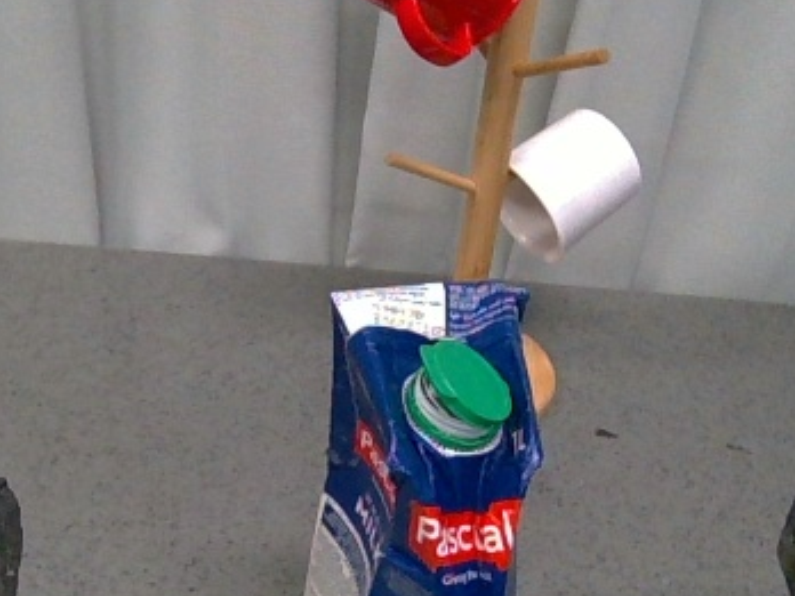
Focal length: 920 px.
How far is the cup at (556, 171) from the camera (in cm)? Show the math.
Physical span ≈ 6.4 cm
Edges: (529, 139), (600, 223)
Span in pixels = √((600 − 529)² + (223 − 139)²) = 110 px
Depth = focal length × physical span / span in pixels = 920 × 6.4 / 110 = 53.5 cm
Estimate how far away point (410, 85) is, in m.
0.63
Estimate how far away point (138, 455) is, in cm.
52.9
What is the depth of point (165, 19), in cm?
64.0
